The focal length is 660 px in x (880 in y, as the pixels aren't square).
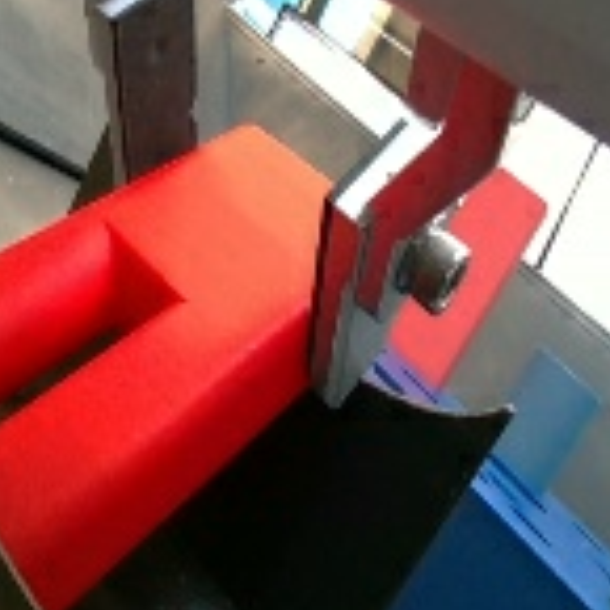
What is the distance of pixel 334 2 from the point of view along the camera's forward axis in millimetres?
4147

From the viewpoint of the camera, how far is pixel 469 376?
567mm

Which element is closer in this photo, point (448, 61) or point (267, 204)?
point (448, 61)

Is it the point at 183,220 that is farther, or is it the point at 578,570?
the point at 578,570

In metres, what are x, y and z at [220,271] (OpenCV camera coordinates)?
(-0.016, -0.005, 0.127)

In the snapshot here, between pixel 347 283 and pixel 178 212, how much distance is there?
0.139ft

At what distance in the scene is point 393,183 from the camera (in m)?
0.108

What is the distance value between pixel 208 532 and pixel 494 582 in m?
0.112

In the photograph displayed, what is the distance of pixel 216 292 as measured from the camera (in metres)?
0.123

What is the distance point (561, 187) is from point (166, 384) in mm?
1784

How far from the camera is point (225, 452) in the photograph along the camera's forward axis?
11.4cm

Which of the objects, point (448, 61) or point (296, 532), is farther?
point (296, 532)

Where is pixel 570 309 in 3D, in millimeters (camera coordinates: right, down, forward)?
(213, 4, 570)

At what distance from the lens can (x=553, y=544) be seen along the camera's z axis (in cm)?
26.3

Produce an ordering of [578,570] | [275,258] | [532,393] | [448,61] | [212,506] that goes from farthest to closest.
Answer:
[532,393], [578,570], [212,506], [275,258], [448,61]

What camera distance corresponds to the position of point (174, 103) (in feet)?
0.483

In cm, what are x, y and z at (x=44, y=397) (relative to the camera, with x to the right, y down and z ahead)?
(-4.1, 1.1, 9.9)

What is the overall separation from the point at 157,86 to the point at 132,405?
6.2cm

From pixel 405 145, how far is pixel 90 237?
60mm

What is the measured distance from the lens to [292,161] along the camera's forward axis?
0.157 m

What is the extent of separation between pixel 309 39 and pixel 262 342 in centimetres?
252.1

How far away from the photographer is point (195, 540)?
161 mm

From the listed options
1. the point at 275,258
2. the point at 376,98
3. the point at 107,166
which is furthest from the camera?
the point at 376,98
